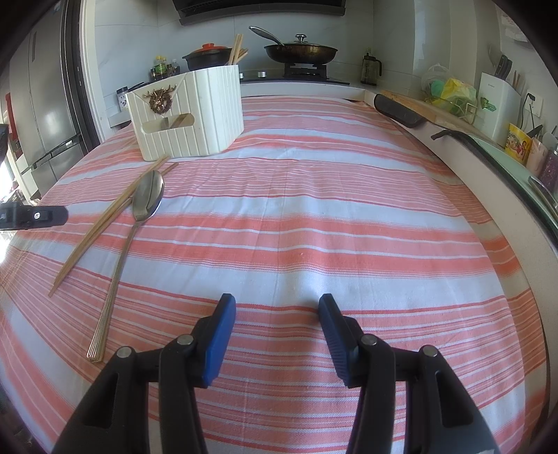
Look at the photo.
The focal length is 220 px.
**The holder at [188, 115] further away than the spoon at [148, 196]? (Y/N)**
Y

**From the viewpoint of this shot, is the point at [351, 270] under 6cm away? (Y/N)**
N

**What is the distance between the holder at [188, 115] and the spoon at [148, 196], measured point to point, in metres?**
0.125m

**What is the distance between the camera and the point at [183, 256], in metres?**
0.153m

